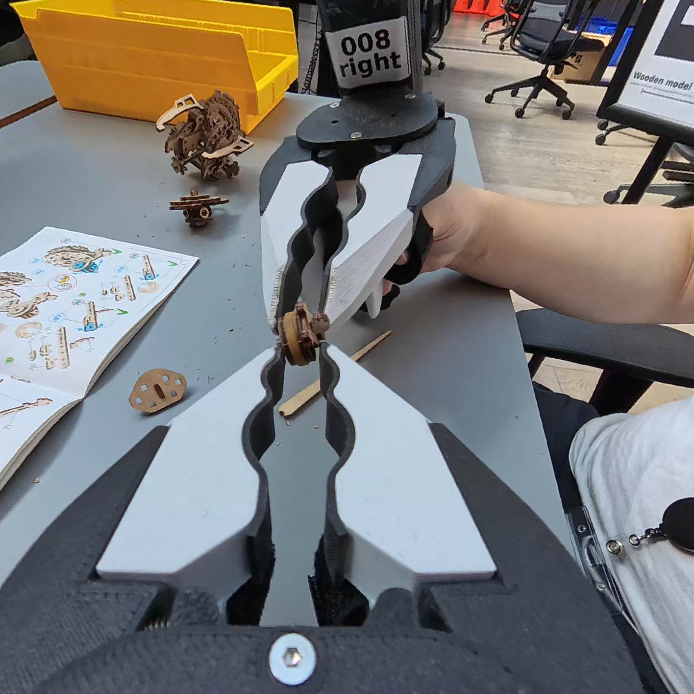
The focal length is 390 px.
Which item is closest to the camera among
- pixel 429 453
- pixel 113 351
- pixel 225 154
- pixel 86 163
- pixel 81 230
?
pixel 429 453

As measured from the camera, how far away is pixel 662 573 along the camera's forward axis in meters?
0.25

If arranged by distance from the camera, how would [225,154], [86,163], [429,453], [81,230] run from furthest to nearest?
[86,163]
[225,154]
[81,230]
[429,453]

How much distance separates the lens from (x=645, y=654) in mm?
252

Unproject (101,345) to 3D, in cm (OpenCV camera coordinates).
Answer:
(-15.3, 0.0, 23.0)

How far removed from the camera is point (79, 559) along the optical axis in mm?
58

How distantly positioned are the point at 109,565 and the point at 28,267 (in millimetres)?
320

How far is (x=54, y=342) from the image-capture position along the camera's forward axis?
0.23 meters

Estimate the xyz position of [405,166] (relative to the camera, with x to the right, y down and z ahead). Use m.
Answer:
(0.024, -0.079, 0.190)

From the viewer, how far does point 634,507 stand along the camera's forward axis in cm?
28.1

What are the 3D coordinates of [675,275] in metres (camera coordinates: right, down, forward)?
(0.247, -0.051, 0.339)

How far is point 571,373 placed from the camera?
1409 mm

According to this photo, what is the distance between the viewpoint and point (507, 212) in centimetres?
30.7

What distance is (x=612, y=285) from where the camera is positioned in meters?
0.34

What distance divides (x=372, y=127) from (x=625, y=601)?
32.3 cm

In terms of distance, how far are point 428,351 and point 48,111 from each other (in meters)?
0.60

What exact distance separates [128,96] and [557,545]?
0.65 meters

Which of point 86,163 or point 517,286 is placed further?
point 86,163

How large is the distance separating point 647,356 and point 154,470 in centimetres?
57.0

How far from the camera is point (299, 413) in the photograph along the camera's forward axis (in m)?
0.23

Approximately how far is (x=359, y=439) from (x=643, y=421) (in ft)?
1.13

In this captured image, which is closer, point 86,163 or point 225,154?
point 225,154
